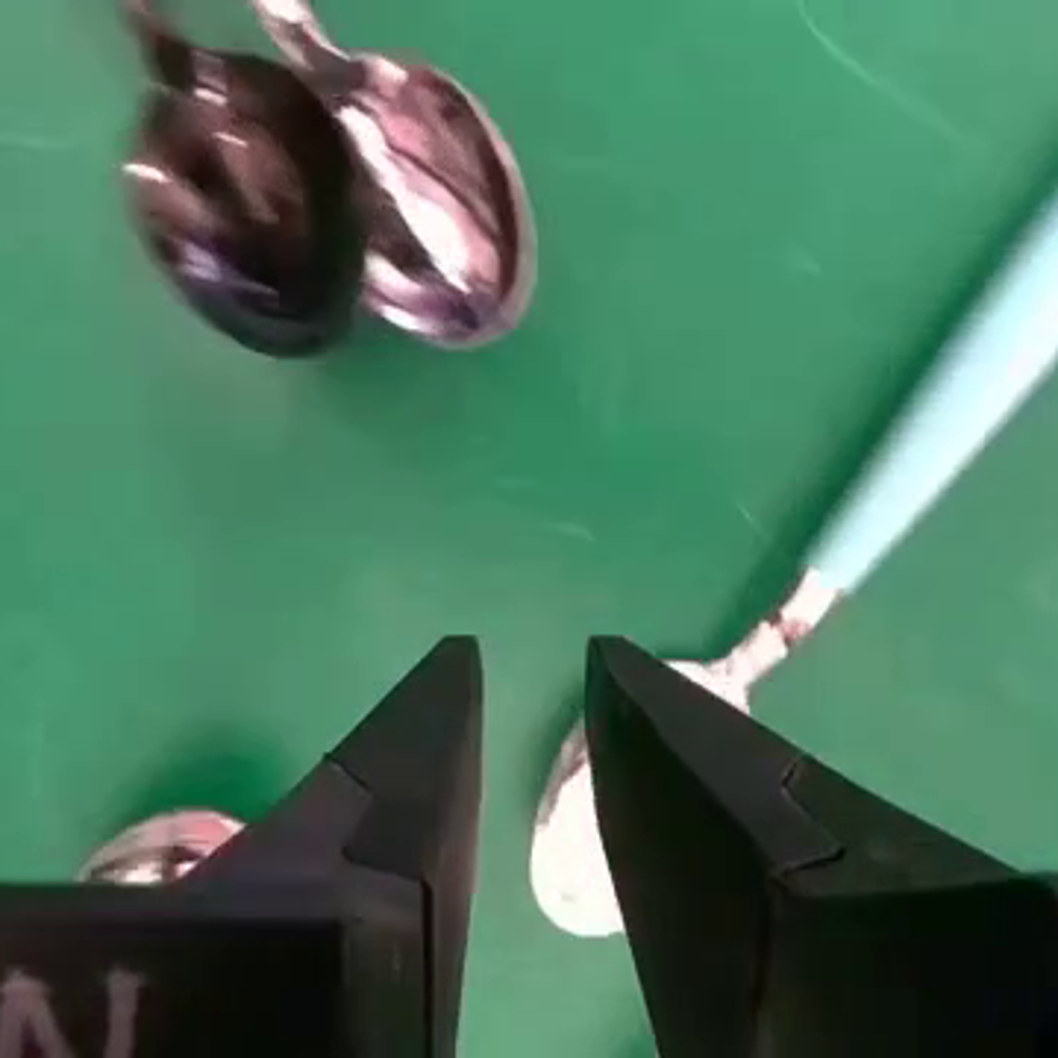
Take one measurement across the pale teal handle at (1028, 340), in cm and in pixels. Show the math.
Physical size ≈ 1.8 cm
Edges: (983, 300), (1056, 364)
Apparent size = √((1056 − 983)² + (364 − 300)²) = 97 px
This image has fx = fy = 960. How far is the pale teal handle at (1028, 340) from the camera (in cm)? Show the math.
Depth = focal length × physical size / apparent size = 960 × 1.8 / 97 = 17.8 cm
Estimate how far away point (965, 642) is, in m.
0.197
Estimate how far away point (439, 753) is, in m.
0.076
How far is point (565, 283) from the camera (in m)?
0.186
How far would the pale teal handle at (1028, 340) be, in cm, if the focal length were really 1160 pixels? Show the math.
Depth = focal length × physical size / apparent size = 1160 × 1.8 / 97 = 21.5 cm
